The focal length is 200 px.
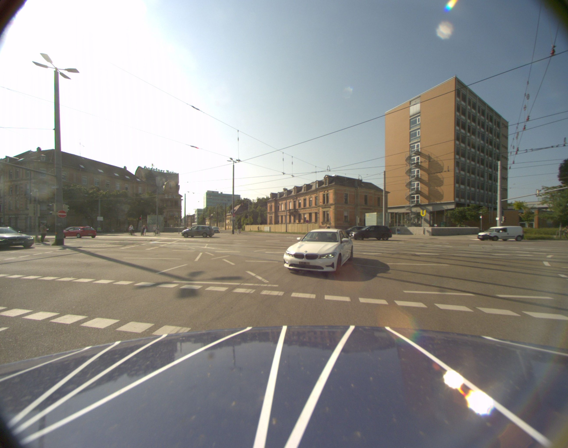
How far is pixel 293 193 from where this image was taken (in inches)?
2580

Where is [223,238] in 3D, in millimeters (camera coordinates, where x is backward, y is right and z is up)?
(-25793, -7940, -1548)

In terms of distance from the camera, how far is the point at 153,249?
14.3m

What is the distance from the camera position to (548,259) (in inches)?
413

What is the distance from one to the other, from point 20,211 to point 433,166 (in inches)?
3906

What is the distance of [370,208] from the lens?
49584mm

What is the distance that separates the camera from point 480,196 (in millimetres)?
57856

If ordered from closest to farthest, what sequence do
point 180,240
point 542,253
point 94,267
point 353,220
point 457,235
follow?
point 94,267, point 542,253, point 180,240, point 457,235, point 353,220

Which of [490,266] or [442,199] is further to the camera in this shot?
[442,199]

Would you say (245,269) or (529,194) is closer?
(245,269)

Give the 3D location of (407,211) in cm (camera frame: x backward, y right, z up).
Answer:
(-5863, 3590, 433)

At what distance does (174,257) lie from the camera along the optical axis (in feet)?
34.0

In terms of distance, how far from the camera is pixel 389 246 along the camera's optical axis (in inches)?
657

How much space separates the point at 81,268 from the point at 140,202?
56679 millimetres

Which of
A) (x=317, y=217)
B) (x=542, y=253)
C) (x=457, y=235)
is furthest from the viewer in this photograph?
(x=317, y=217)

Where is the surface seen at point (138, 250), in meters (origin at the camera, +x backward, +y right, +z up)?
(-13.53, -9.96, -1.64)

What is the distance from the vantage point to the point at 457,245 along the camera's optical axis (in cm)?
1746

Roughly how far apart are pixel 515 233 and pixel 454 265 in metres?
26.0

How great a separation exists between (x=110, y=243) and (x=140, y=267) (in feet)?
49.3

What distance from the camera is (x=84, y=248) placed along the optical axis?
1392 cm

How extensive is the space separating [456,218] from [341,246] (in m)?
54.3

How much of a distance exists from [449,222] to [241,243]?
5740 centimetres
